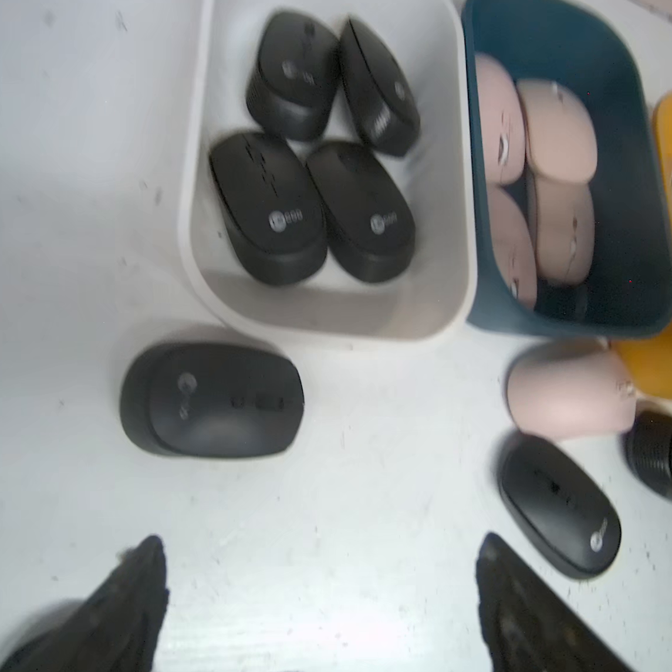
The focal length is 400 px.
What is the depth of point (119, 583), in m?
0.077
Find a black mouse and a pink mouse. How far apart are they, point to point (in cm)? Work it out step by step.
Black mouse: pixel (213, 401), depth ≈ 20.3 cm
Pink mouse: pixel (499, 105), depth ≈ 29.6 cm
Offset in the image plane ≈ 26.9 cm
Depth offset = 29.6 - 20.3 = 9.3 cm
Straight-line distance = √(offset in the image plane² + depth offset²) = √(26.9² + 9.3²) = 28.5 cm
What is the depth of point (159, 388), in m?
0.196
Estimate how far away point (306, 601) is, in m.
0.226
